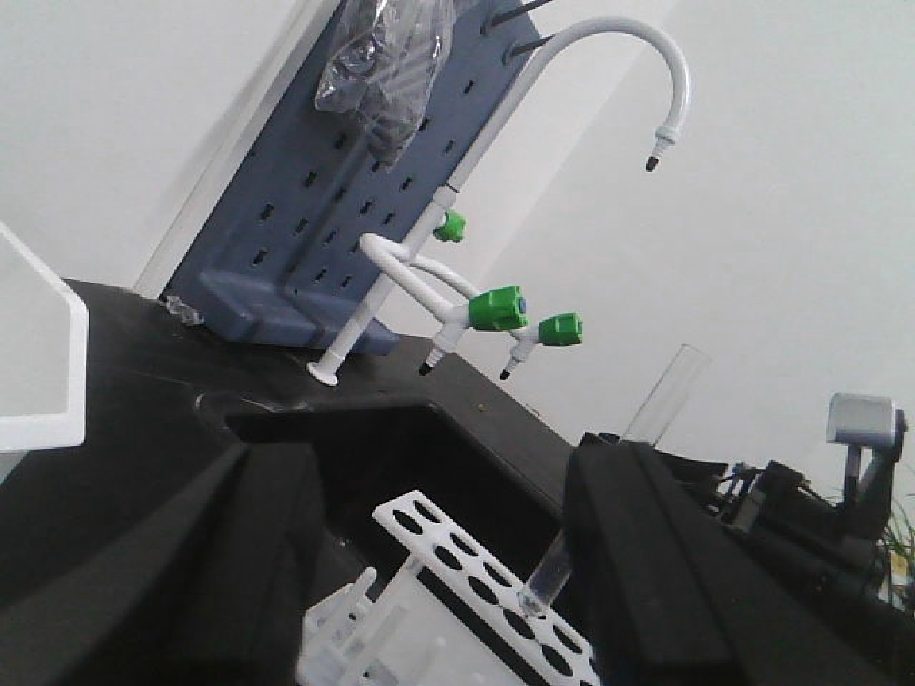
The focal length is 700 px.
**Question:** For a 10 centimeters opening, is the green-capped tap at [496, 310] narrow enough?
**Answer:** Yes

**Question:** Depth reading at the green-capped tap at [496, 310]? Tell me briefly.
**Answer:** 66.5 centimeters.

